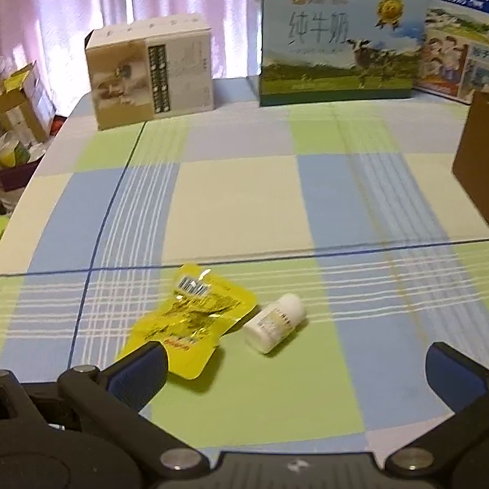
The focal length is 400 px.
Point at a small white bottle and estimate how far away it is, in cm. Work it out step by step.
Pixel: (274, 323)
Edges: (249, 345), (301, 299)
Span in the image = √((301 − 249)² + (345 − 299)²) = 69 px
Actual span ≈ 5.2 cm
Distance from the camera = focal length × actual span ÷ span in the image = 400 × 5.2 ÷ 69 = 30.1 cm
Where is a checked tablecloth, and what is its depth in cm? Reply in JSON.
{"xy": [335, 209], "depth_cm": 41.5}
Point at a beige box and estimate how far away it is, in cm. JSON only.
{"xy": [149, 71], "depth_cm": 48.2}
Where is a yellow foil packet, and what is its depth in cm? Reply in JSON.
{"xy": [187, 320], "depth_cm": 28.0}
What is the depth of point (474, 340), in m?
0.30
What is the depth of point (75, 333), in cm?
28.6
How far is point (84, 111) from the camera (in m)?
0.56
